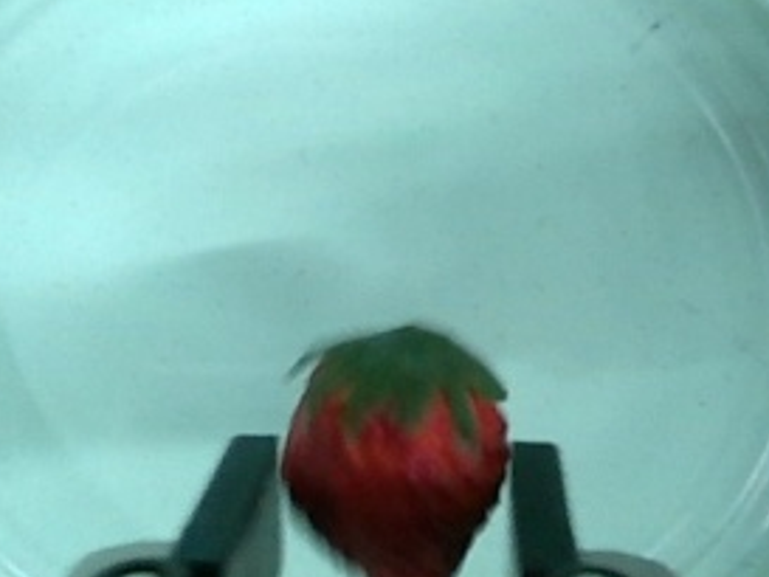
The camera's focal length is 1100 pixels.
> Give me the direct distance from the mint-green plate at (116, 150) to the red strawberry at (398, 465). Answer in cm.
Straight line: 8 centimetres.
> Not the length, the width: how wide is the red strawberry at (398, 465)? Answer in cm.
I'd put it at 3 centimetres.
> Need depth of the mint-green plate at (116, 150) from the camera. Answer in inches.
That's 7 inches.
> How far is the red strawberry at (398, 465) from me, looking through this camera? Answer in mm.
Maybe 140 millimetres.
